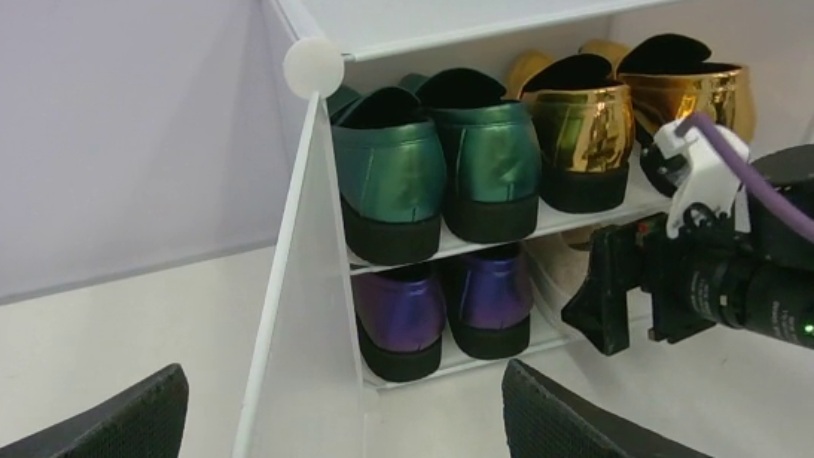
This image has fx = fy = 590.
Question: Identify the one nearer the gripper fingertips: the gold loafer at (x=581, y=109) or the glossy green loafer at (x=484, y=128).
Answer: glossy green loafer

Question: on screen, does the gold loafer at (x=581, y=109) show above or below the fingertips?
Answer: Above

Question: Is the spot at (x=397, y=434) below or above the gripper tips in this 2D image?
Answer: Below

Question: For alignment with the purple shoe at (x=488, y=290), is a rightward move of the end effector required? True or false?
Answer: True

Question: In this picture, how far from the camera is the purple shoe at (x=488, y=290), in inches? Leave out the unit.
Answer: 20

